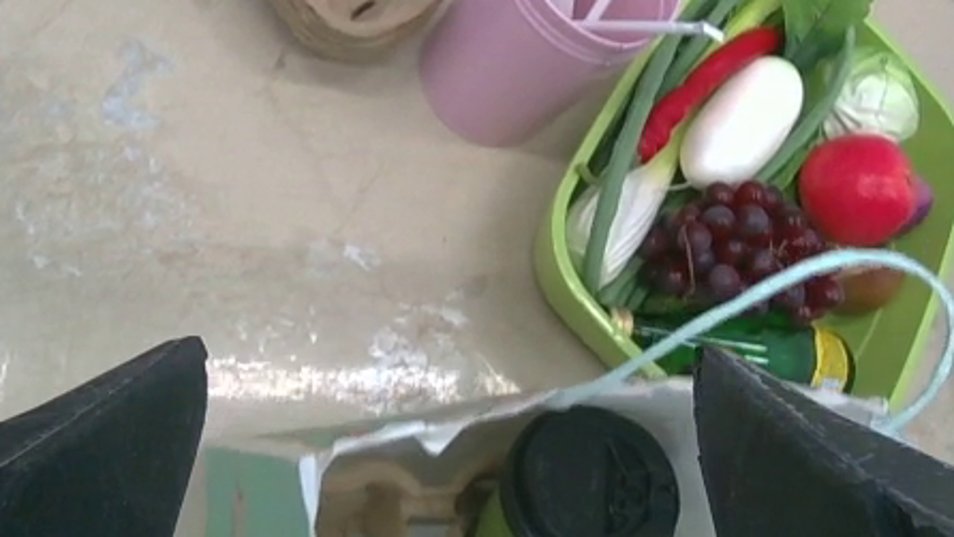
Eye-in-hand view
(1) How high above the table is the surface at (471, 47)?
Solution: roughly 7.4 centimetres
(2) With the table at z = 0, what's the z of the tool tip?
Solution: roughly 35.0 centimetres
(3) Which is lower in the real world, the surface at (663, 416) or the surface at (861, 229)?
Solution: the surface at (861, 229)
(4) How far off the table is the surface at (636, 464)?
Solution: roughly 13.2 centimetres
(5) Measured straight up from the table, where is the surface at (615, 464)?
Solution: roughly 13.1 centimetres
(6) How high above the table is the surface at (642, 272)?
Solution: roughly 3.5 centimetres
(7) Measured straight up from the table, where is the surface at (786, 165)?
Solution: roughly 6.6 centimetres
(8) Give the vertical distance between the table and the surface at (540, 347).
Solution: roughly 0.0 centimetres
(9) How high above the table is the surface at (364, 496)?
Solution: roughly 2.9 centimetres
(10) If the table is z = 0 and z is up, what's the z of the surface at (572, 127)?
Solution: roughly 0.0 centimetres
